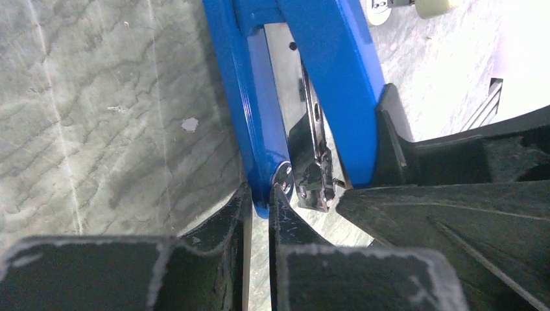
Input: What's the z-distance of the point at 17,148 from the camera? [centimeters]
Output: 9.0cm
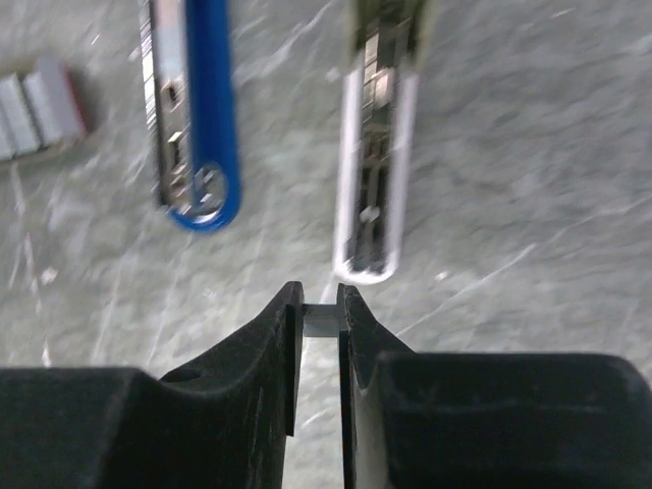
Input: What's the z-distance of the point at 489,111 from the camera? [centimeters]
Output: 20.0cm
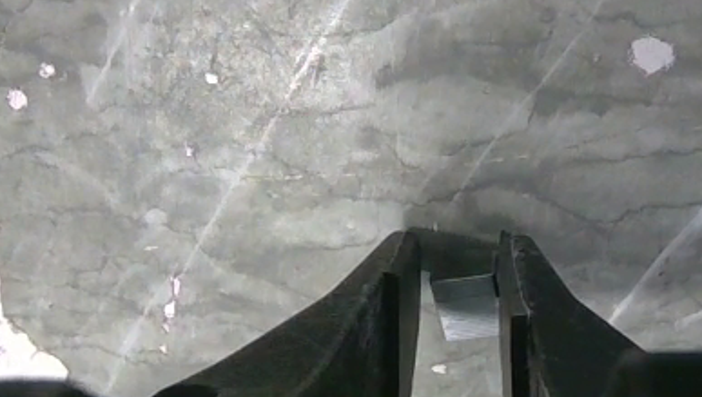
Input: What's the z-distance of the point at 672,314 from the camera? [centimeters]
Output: 15.2cm
